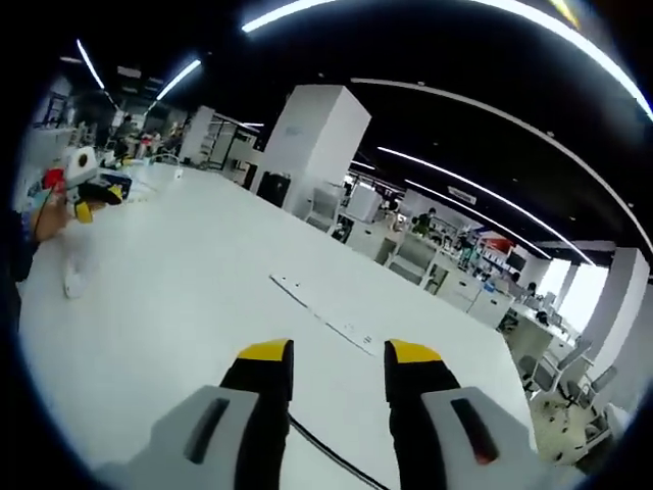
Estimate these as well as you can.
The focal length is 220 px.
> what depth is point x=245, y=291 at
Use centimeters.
approx. 39.1 cm
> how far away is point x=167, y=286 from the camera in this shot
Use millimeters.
approx. 282 mm
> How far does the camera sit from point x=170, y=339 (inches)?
approx. 7.9 in
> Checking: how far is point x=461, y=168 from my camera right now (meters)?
approx. 3.824 m
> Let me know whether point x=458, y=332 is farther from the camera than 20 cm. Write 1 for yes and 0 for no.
1
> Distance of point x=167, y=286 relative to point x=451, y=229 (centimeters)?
approx. 529.7 cm
